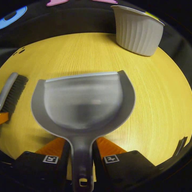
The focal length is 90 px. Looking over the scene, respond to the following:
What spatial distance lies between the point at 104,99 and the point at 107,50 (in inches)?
8.56

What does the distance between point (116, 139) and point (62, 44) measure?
1.462ft

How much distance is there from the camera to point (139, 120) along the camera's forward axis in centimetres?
15.1

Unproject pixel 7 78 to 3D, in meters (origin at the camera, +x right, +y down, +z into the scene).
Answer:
(-0.365, -0.093, 0.204)

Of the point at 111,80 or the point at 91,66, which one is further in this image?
the point at 91,66

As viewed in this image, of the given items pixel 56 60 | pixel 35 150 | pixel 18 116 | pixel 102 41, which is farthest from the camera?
pixel 102 41

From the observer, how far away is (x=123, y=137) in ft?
0.442

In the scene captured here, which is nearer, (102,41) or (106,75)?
(106,75)

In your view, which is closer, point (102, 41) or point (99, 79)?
point (99, 79)

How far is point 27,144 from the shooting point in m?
0.110

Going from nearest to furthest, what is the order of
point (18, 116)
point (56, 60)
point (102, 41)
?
point (18, 116) → point (56, 60) → point (102, 41)

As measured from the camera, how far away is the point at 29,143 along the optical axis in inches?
4.43

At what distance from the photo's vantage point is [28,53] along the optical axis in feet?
0.942

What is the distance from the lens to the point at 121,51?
0.881 feet

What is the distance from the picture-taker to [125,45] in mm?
250

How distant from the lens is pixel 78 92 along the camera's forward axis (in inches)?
6.57

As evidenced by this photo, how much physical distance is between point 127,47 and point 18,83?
0.389 m

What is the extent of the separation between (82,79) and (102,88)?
4.6cm

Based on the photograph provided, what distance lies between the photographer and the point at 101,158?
69 millimetres

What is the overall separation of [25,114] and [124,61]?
0.319m

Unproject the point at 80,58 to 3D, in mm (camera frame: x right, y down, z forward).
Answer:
(-43, -131, 239)

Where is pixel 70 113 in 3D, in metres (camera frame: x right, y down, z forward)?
(-0.046, 0.037, 0.150)

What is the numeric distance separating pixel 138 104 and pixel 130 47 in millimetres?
233
